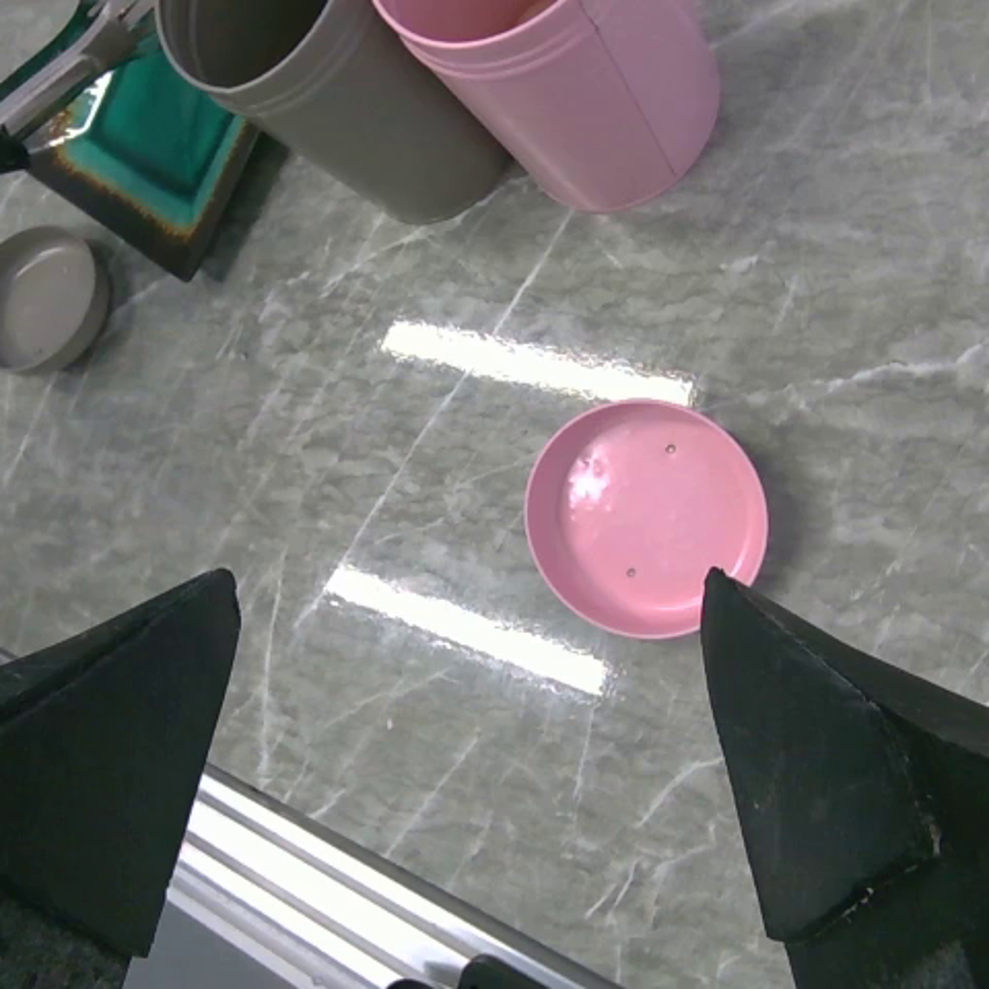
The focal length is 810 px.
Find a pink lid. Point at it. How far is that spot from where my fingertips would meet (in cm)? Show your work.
Where the fingertips would meet: at (464, 590), depth ≈ 14.9 cm
Pink lid: at (645, 499), depth ≈ 39.0 cm
Ahead = object depth − fingertip depth = 39.0 − 14.9 = 24.1 cm
Right of the fingertips ≈ 7.9 cm
Down from the fingertips ≈ -1.4 cm
Straight-line distance = √(ahead² + right² + down²) = √(24.1² + 7.9² + (-1.4)²) = 25.4 cm
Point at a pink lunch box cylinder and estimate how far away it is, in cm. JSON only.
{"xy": [598, 91], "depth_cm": 31.2}
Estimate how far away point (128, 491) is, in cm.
55.3
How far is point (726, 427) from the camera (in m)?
0.39
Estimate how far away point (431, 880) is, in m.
0.44
